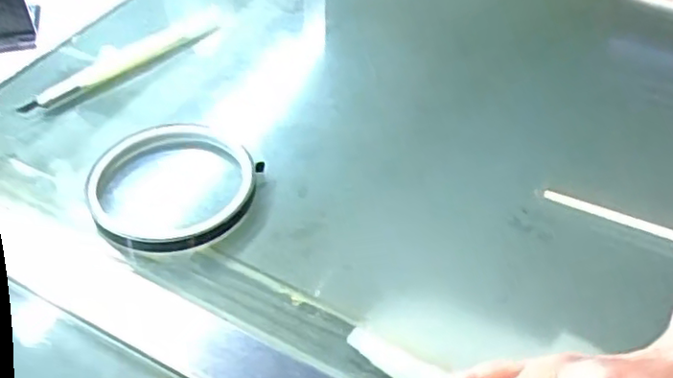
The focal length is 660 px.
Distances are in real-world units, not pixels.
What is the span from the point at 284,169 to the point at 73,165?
4.72 inches

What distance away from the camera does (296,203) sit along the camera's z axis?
0.35m

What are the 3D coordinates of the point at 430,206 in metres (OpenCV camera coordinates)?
(0.049, 0.009, 0.345)

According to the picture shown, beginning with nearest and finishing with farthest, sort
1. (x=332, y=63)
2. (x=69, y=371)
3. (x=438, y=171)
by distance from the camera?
(x=69, y=371)
(x=438, y=171)
(x=332, y=63)

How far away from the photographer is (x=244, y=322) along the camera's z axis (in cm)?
29.2

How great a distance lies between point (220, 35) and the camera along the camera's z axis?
0.47 metres

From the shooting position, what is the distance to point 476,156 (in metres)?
0.37

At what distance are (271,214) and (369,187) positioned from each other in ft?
0.18

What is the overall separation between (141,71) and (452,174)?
8.19 inches

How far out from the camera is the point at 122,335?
286mm

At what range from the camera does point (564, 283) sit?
1.033 feet

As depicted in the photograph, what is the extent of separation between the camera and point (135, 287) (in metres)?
0.30

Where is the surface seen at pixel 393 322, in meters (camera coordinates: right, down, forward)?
(0.026, 0.061, 0.299)

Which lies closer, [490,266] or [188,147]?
[490,266]

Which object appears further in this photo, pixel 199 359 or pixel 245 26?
pixel 245 26

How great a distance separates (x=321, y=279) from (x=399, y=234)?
4.8 centimetres

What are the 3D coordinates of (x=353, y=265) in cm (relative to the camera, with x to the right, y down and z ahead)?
(0.8, 3.7, 31.9)

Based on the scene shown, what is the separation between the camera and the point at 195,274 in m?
0.32

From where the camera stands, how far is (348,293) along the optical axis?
309 mm

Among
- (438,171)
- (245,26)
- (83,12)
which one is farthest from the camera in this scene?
(83,12)

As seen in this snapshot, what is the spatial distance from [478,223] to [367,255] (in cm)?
6.2

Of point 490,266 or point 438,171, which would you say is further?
point 438,171

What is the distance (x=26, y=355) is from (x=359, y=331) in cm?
14.1
